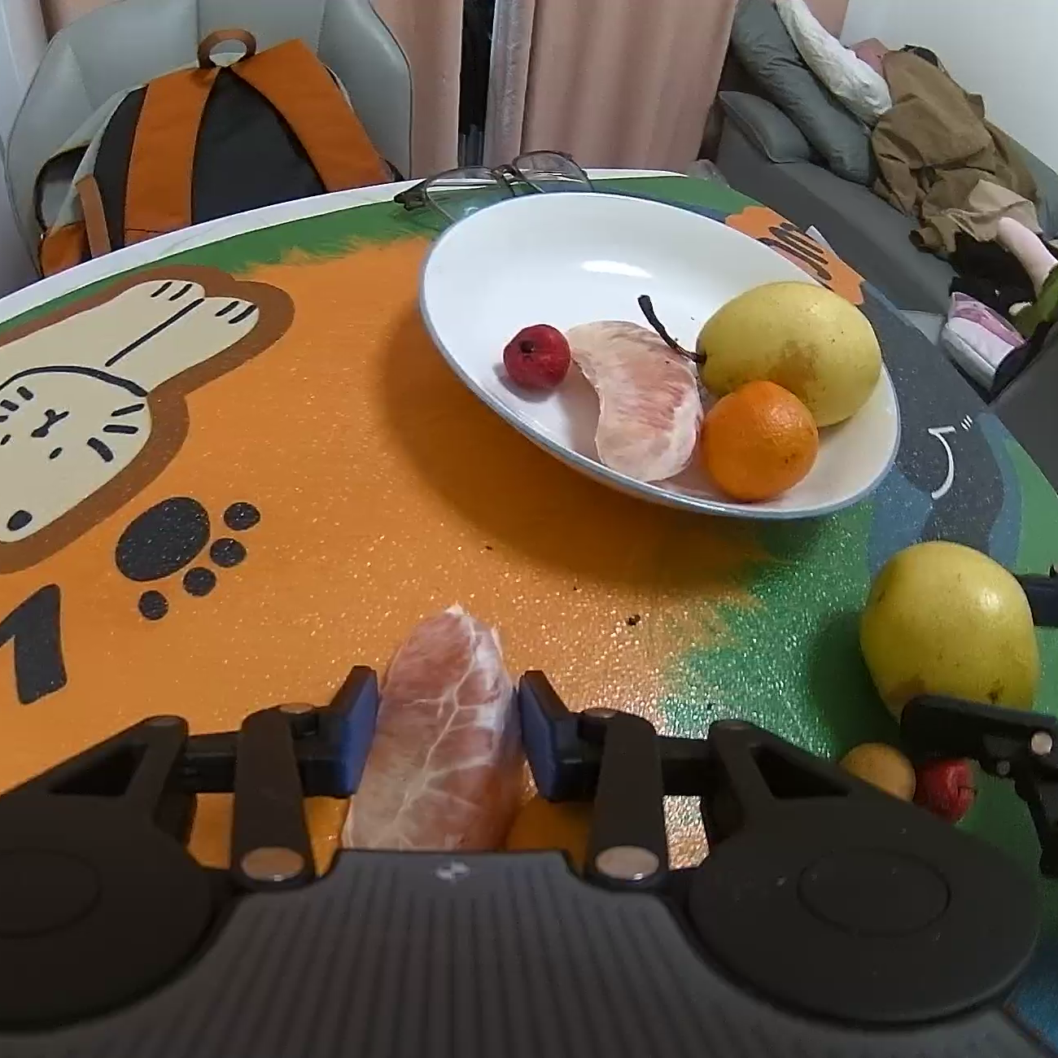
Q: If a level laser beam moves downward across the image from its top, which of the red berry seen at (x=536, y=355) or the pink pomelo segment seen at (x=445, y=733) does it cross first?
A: the red berry
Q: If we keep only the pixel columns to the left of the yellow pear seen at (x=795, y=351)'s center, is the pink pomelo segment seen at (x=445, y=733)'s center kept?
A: yes
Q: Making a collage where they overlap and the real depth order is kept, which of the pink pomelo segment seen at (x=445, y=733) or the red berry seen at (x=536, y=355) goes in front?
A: the pink pomelo segment
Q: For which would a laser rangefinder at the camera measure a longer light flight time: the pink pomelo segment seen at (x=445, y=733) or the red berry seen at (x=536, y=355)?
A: the red berry
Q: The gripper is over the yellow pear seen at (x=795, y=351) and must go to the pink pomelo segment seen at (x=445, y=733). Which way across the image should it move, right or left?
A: left
